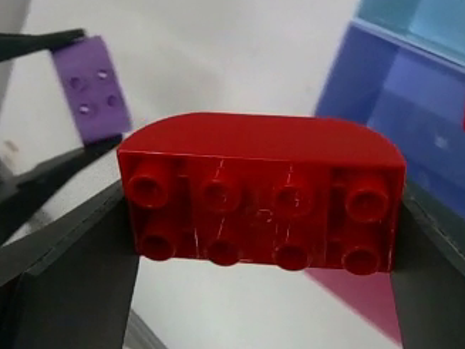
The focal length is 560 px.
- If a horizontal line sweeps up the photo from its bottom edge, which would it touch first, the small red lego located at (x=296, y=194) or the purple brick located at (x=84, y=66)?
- the small red lego
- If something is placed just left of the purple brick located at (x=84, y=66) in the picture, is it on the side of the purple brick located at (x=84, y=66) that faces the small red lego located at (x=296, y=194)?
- no
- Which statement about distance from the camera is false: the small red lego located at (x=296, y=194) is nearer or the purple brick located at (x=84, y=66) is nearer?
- the purple brick is nearer
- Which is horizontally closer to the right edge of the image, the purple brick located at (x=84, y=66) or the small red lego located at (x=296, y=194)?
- the small red lego
